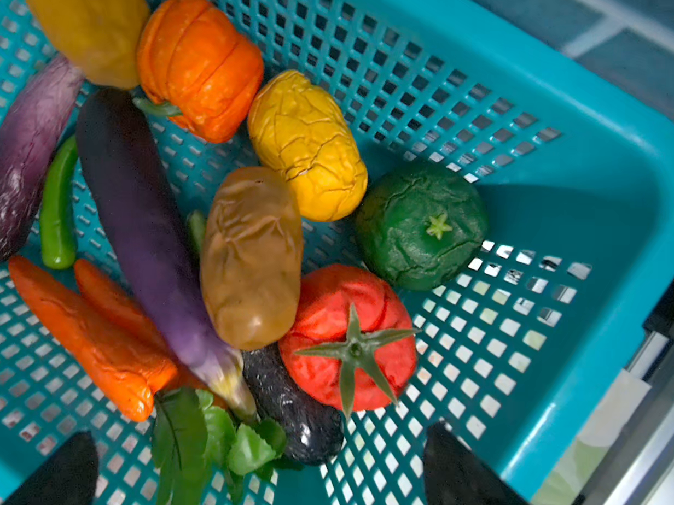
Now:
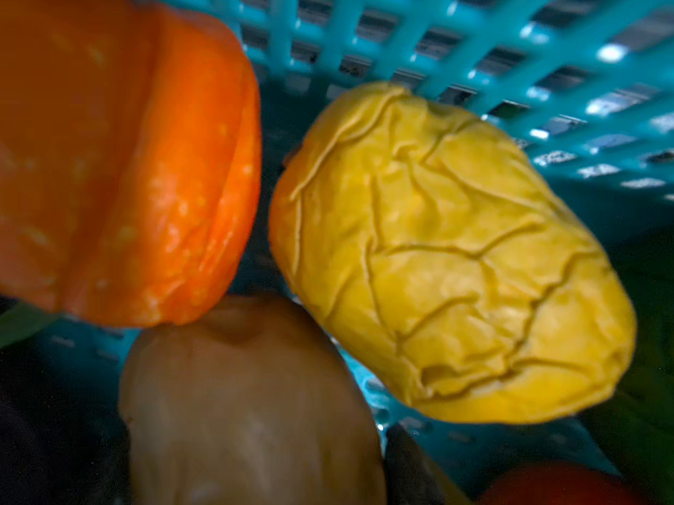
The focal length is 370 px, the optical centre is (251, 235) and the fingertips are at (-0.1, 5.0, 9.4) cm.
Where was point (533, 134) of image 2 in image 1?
[351, 109]
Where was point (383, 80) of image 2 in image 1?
[296, 69]
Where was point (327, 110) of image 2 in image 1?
[278, 74]
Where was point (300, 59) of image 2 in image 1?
[275, 59]
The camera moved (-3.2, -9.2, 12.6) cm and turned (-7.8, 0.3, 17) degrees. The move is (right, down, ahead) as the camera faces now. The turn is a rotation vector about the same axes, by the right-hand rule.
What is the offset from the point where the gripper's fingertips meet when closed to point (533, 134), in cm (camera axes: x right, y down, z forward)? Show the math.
Match in image 1: (351, 109)
Lens distortion: small
Corrected for the turn = (351, 109) rotated by (7.8, -0.3, -17) degrees = (304, 25)
Disparity in x = 304 - 533 = -229 px
Pixels from centre = 304 - 251 = 53 px
Depth = (focal length · move right - pixels from centre · move ahead) / disparity = (370 · (-3.2) - 53 · 12.6) / (-229) = (-1184 - 667.8) / (-229) = -1851.8 / (-229) = 8.1 cm
Right of the camera = (x - centre x) · depth / focal length = (533 - 251) · 8.1 / 370 = 6.2 cm
Down from the camera = (y - centre y) · depth / focal length = (134 - 235) · 8.1 / 370 = -2.2 cm
From the fingertips = (right, down, depth) - fingertips = (6.2, -2.2, 8.1) - (-0.1, 5.0, 9.4) = (6.3, -7.2, -1.3) cm
Between the fingers? no
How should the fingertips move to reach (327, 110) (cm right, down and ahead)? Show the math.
Match in image 1: (278, 74)
Lens distortion: small, but non-square pixels can throw off triangulation
Estimated depth ≈ 7.5 cm
Right of the camera = (x - centre x) · depth / focal length = (327 - 251) · 7.5 / 370 = 1.5 cm
Down from the camera = (y - centre y) · depth / focal length = (110 - 235) · 7.5 / 370 = -2.5 cm
From the fingertips = (right, down, depth) - fingertips = (1.5, -2.5, 7.5) - (-0.1, 5.0, 9.4) = (1.6, -7.5, -1.9) cm
Between the fingers? no
